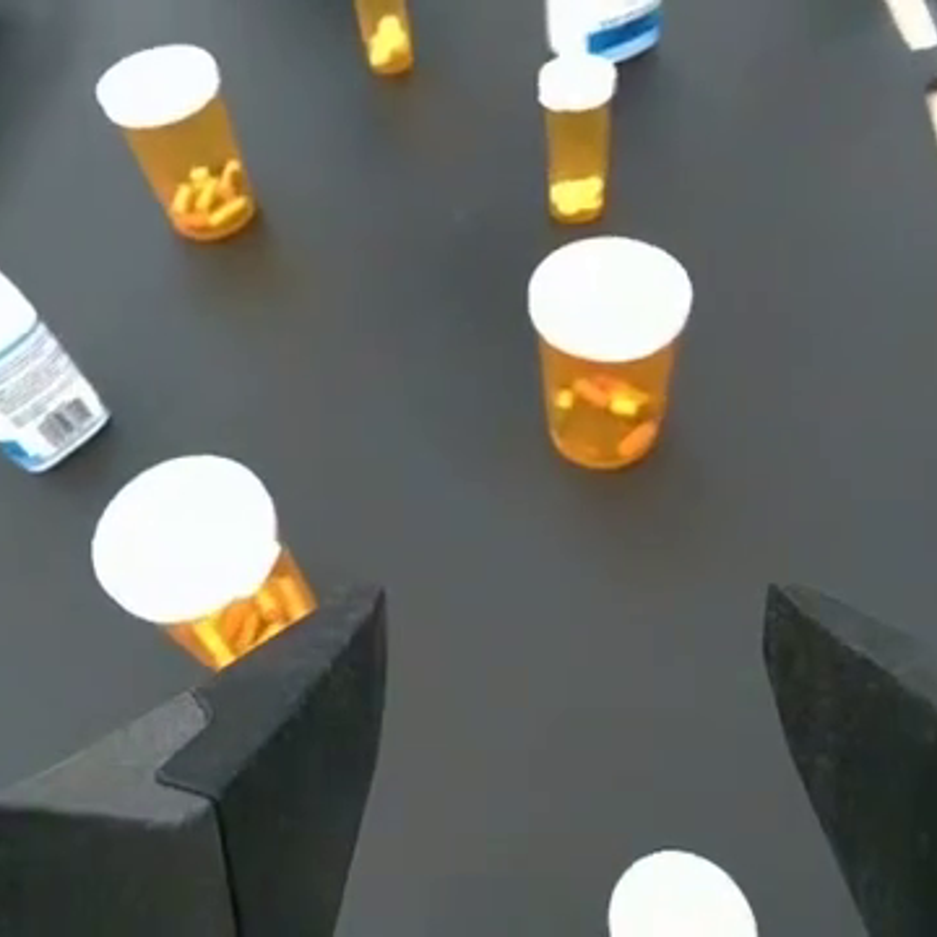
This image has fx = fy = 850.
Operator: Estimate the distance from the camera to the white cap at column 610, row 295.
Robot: About 248 millimetres
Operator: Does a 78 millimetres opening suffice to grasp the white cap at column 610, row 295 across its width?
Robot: Yes
